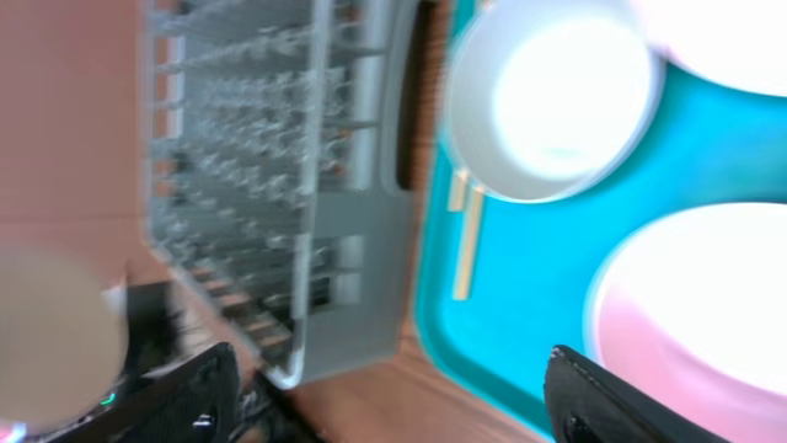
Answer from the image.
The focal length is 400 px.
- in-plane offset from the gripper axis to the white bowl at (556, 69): 4.0 inches to the right, 2.1 inches up
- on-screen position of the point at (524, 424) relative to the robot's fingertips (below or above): below
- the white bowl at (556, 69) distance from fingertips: 8.8 inches
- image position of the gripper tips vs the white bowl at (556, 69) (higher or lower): lower
